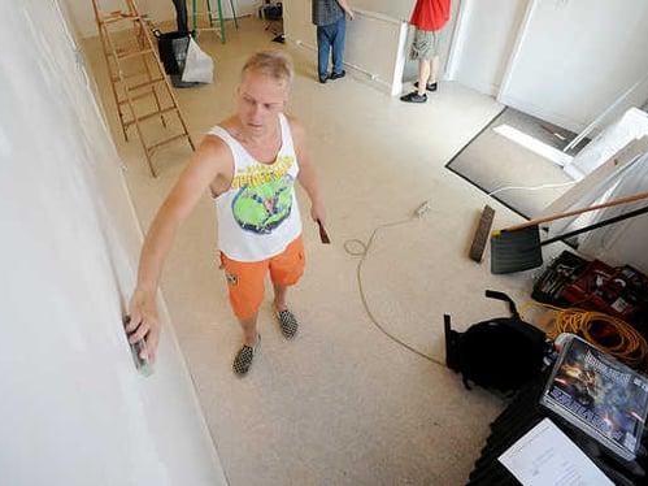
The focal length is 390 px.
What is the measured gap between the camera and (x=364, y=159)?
3377 mm

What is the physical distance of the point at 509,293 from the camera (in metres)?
2.36

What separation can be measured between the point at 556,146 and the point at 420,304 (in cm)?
238

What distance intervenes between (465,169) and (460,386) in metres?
1.98

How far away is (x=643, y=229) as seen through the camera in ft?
7.19

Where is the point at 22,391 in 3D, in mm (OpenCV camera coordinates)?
(-225, 111, 286)

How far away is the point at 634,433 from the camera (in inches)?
50.2

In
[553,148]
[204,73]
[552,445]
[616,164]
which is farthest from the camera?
[204,73]

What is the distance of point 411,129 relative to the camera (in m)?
3.78

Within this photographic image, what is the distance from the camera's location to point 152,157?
3251mm

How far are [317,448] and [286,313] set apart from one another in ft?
2.27

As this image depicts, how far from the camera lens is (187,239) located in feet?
8.52

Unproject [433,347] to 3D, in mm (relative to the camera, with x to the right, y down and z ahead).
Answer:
(583, 559, 2077)

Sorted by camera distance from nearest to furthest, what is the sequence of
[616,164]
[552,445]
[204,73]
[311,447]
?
[552,445]
[311,447]
[616,164]
[204,73]

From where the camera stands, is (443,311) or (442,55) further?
(442,55)

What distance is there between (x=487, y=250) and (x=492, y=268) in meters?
0.18

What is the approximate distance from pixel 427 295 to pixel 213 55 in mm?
4365

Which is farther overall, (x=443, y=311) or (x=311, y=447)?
(x=443, y=311)

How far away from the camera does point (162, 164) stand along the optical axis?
319cm

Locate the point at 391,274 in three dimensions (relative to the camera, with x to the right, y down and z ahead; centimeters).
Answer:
(43, 20, 245)

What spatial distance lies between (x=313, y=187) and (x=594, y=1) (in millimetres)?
3276

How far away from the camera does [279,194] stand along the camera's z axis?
4.48 feet

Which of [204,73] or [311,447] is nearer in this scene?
[311,447]
